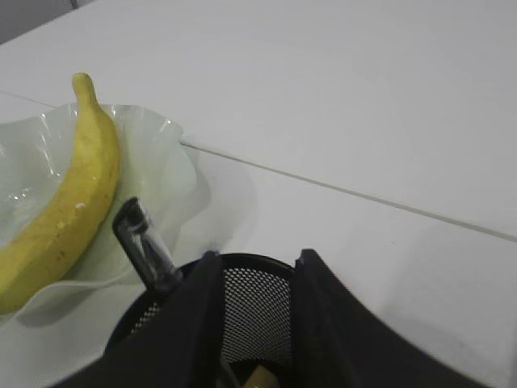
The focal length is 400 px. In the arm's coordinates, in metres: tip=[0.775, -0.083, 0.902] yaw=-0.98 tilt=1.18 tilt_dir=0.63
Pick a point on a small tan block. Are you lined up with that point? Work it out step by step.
Small tan block: pixel (263, 375)
Going straight down, the gripper lands at: (273, 381)
Error right in the picture ~ -0.005 m
Error up in the picture ~ 0.003 m
Picture right, in the arm's axes = (cos(yaw), sin(yaw)) = (cos(-0.98), sin(-0.98)) = (0.557, -0.830)
Picture up, in the arm's axes = (-sin(yaw), cos(yaw)) = (0.830, 0.557)
Move = error right * picture right + error up * picture up = -0.005 * (0.557, -0.830) + 0.003 * (0.830, 0.557) = (0.000, 0.006) m
New position = tip + move = (0.775, -0.083) + (0.000, 0.006) = (0.775, -0.077) m
Distance to move = sqrt(0.000**2 + 0.006**2) = 0.006 m
Lined up (within 0.02 m)? 0.006 < 0.02, so yes
